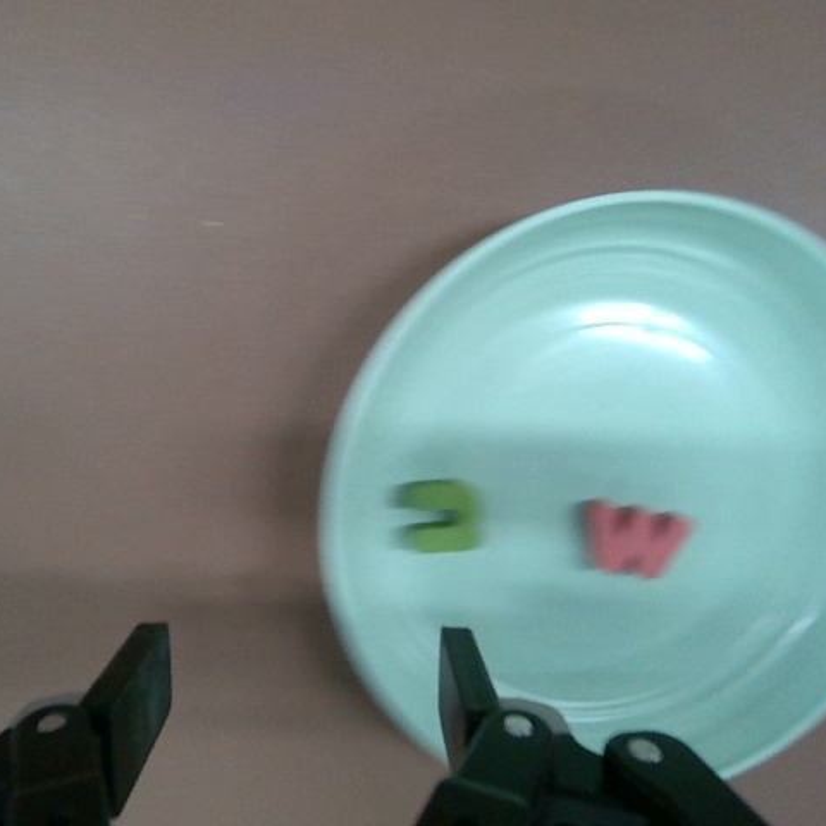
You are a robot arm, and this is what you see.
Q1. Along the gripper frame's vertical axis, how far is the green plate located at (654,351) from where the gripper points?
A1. Up: 7.4 cm

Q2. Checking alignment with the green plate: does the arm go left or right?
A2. Right

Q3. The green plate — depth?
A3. 22.5 cm

